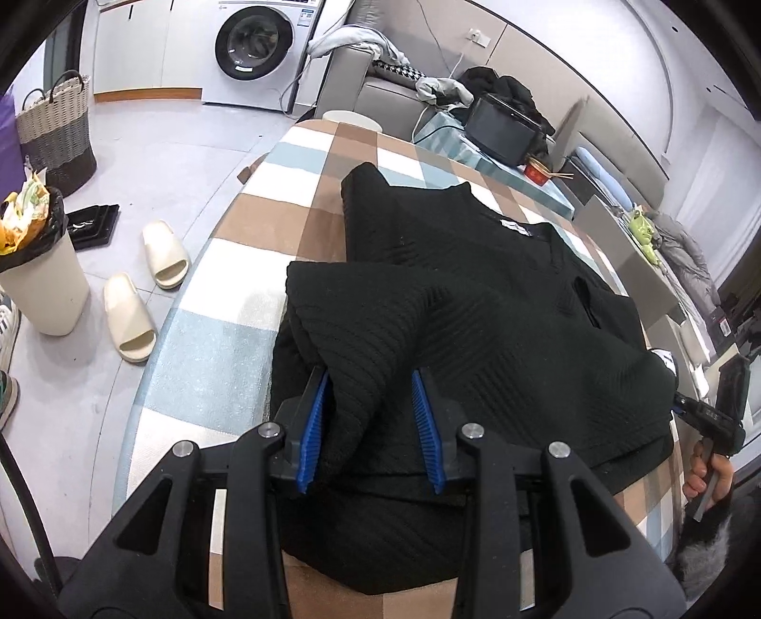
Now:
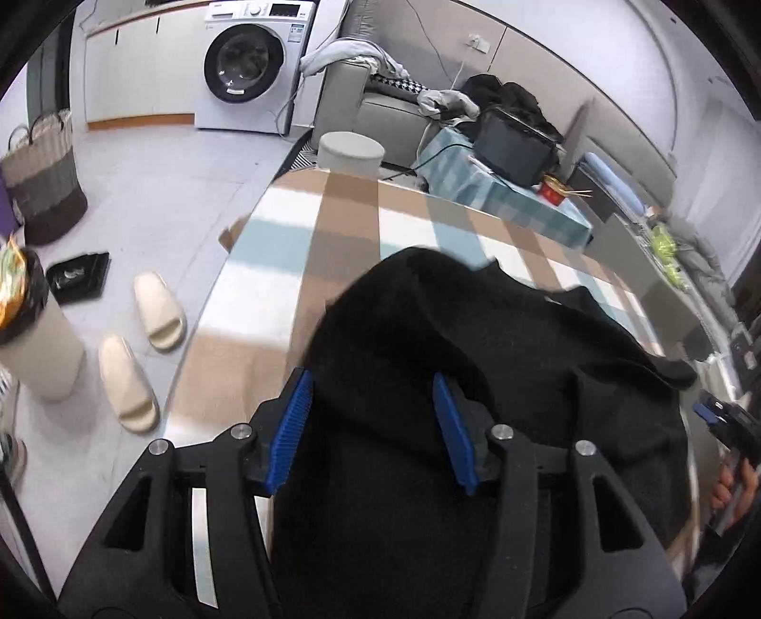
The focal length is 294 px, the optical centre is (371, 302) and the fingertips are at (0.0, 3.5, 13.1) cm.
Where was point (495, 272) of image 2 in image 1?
[466, 195]
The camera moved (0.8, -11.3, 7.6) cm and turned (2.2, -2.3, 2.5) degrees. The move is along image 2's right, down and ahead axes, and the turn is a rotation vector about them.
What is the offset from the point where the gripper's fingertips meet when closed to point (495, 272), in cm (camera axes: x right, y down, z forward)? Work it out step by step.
Same point in image 1: (466, 195)
Lens distortion: too large to triangulate
Depth by eye ≈ 29.5 cm
Right of the camera ≈ 13.3 cm
Down from the camera ≈ -3.3 cm
Offset = (right, down, depth) - fingertips = (13.3, -3.3, 29.5) - (0.0, 3.5, 13.1) = (13.3, -6.8, 16.4) cm
Between the fingers? no
